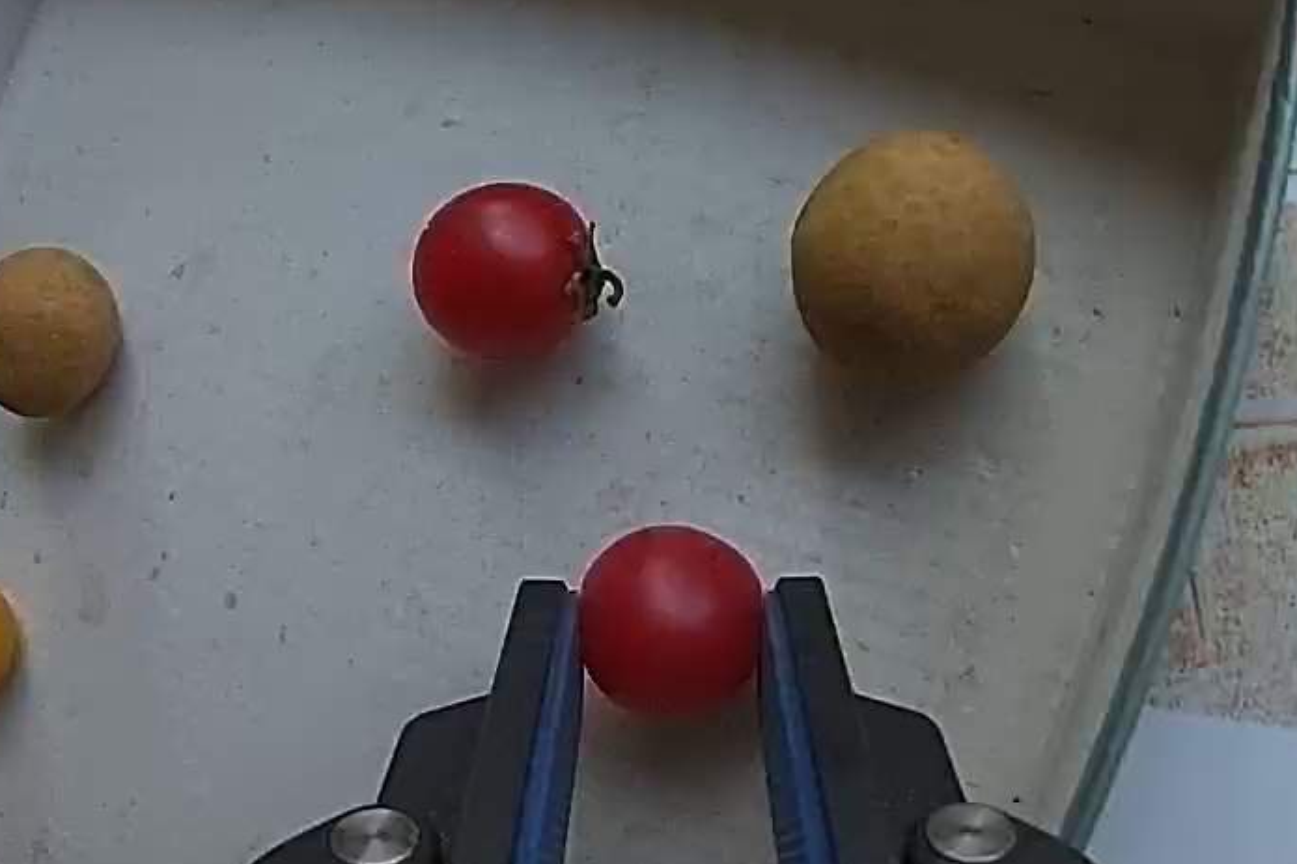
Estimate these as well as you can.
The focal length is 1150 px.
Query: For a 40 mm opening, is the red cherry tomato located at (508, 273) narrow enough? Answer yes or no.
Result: Yes
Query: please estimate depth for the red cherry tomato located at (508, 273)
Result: Approximately 131 mm
